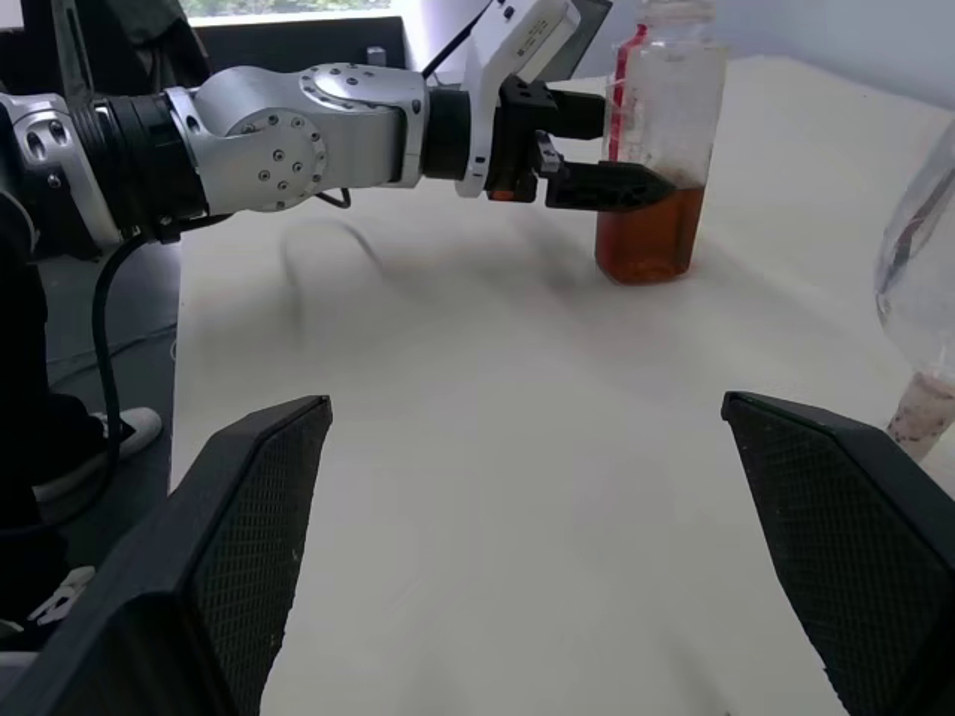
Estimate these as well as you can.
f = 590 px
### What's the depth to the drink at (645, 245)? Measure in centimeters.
36.6 centimeters

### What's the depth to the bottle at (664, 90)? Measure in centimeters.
31.4 centimeters

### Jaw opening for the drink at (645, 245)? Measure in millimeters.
65 millimeters

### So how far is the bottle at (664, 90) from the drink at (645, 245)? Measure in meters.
0.090 meters

